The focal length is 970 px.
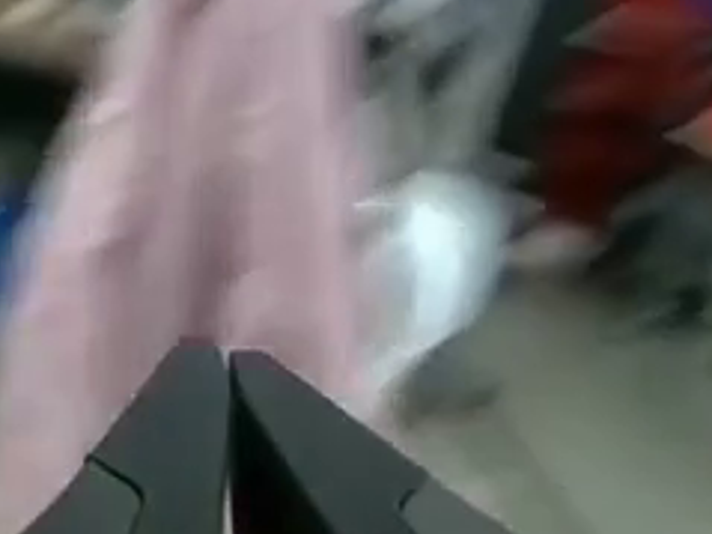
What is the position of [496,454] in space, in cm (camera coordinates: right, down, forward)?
(40.7, 57.7, 319.3)

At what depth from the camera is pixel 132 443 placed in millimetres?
77

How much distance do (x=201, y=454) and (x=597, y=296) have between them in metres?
5.127

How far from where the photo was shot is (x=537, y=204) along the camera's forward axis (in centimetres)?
487.2

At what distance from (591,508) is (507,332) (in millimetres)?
1320

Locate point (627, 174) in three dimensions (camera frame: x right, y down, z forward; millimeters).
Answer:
(1198, -432, 4806)

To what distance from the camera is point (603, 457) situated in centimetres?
341.0

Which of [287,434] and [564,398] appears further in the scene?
[564,398]

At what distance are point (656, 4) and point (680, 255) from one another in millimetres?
1096

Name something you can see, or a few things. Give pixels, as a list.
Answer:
- hanging pink garment [204, 189]

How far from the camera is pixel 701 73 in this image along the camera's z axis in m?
4.586

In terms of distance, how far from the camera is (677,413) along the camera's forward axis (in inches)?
156.41

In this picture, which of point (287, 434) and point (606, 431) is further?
point (606, 431)

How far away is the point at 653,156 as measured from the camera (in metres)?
4.751

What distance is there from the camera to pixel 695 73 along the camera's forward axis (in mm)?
4593

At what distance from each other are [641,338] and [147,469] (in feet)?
15.791

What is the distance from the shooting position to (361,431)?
0.085 metres
